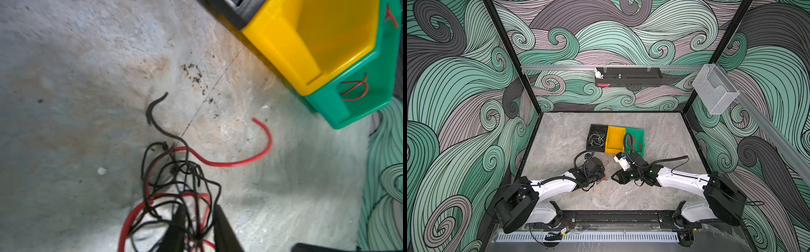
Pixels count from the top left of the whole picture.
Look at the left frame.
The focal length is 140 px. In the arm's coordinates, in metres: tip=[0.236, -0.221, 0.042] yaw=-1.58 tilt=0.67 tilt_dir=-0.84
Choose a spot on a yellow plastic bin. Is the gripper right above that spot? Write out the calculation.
Yellow plastic bin: pixel (283, 43)
Spot straight below the gripper: (176, 190)
Gap right in the image ≈ 0.090 m
Gap up in the image ≈ 0.124 m
Image right, in the arm's axes = (cos(yaw), sin(yaw)) = (cos(-1.58), sin(-1.58)) = (-0.009, -1.000)
Image up, in the arm's axes = (-sin(yaw), cos(yaw)) = (1.000, -0.009)
Move = gap right · image right + gap up · image up = 0.090 · (-0.009, -1.000) + 0.124 · (1.000, -0.009) = (0.123, -0.091) m
Goal = tip + move = (0.236, -0.221) + (0.123, -0.091) = (0.359, -0.312) m
Length of the move = √(0.123² + (-0.091)²) = 0.153 m
Lined up (within 0.02 m)? 0.153 ≥ 0.02, so no
